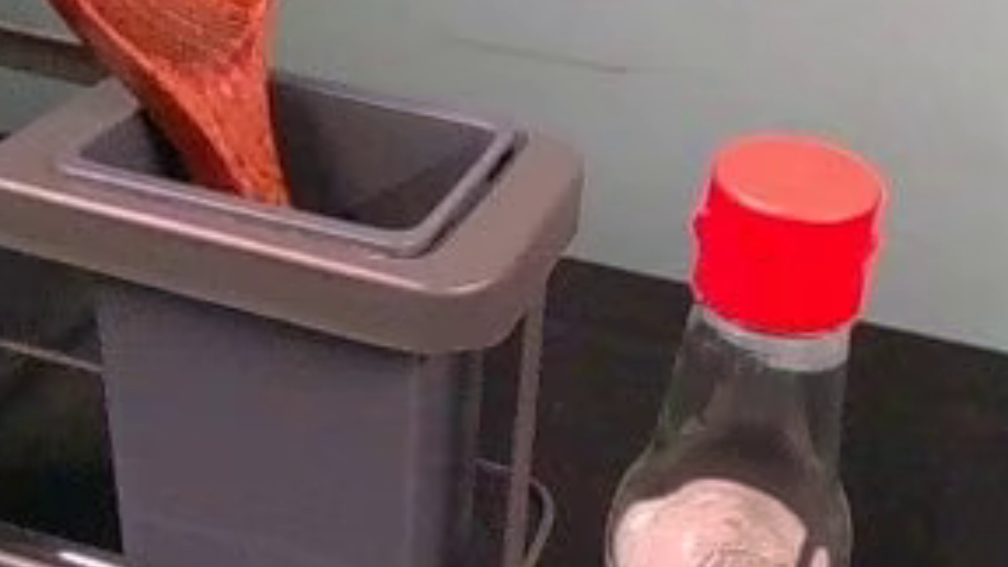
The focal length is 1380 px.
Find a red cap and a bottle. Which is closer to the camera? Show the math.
Red cap: at (785, 225), depth ≈ 21.5 cm
Bottle: at (733, 523), depth ≈ 24.3 cm
Compare the depths: 21.5 < 24.3
Closer to the camera: red cap
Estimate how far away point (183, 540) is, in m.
0.251
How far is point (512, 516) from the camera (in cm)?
24.8
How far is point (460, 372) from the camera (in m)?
0.229
